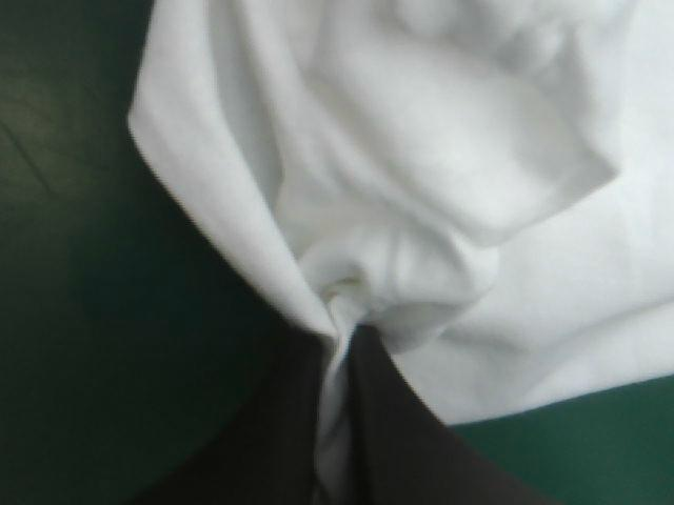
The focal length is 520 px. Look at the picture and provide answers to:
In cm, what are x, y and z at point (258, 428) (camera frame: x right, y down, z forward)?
(-1.1, 3.0, 7.6)

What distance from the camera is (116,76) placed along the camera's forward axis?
94mm

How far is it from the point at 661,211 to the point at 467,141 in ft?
0.16

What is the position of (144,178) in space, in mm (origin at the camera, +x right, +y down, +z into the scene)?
(-36, -9, 101)

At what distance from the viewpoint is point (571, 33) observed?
9.6 cm

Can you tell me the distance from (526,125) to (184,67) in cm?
6.6

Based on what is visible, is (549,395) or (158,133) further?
(549,395)

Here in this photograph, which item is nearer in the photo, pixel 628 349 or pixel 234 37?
pixel 234 37

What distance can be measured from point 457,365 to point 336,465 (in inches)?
1.43

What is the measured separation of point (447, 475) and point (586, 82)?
7.7 cm

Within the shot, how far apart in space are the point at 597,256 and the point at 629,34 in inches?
1.78

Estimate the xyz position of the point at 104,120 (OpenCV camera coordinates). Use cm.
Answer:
(-4.2, -2.0, 9.7)

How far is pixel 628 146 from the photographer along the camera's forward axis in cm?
10.8

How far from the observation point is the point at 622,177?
0.11m

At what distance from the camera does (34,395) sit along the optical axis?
0.11 meters

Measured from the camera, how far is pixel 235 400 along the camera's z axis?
0.390 feet

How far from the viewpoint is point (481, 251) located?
0.348ft

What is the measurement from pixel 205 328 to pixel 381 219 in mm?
45

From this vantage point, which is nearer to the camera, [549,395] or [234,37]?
[234,37]

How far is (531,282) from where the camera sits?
0.11 meters

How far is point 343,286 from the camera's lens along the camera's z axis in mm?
105
